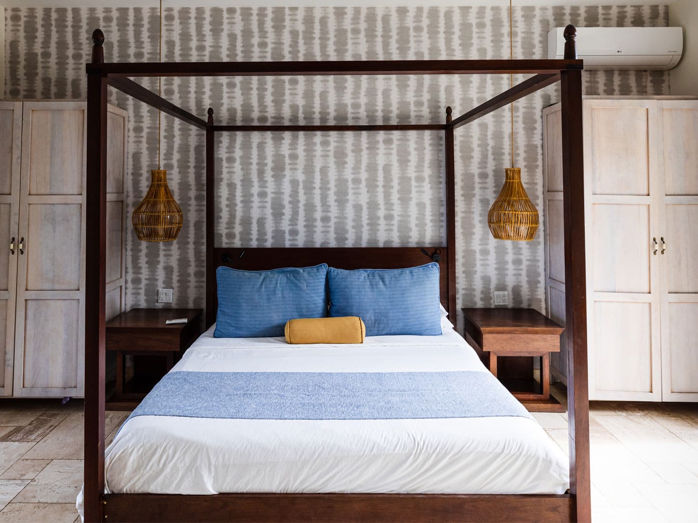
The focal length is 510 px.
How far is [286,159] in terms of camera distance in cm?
354

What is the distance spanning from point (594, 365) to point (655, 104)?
1603mm

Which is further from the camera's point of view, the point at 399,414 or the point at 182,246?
the point at 182,246

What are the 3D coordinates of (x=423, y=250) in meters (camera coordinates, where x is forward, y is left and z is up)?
(3.47, -0.50, 0.07)

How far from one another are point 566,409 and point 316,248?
1.89 meters

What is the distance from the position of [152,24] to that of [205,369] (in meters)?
2.52

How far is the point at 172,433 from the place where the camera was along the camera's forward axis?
169cm

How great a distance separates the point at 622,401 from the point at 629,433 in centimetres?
53

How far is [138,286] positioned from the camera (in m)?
3.58

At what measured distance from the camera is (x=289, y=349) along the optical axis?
2.68 m

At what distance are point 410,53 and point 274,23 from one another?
0.97 metres

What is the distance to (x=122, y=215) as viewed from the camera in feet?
11.5

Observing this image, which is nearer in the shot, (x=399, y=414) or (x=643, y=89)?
(x=399, y=414)

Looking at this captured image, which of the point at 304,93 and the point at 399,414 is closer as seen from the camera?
the point at 399,414

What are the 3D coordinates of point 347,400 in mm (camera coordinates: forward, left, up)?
(1971, 7, -535)

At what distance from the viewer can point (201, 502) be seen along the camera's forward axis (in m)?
1.60

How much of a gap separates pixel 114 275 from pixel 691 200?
3.64m

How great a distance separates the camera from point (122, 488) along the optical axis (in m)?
1.64

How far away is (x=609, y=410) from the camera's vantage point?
3234mm

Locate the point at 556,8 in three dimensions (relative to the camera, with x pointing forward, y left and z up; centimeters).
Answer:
(355, -142, 173)

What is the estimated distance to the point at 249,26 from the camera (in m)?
3.52
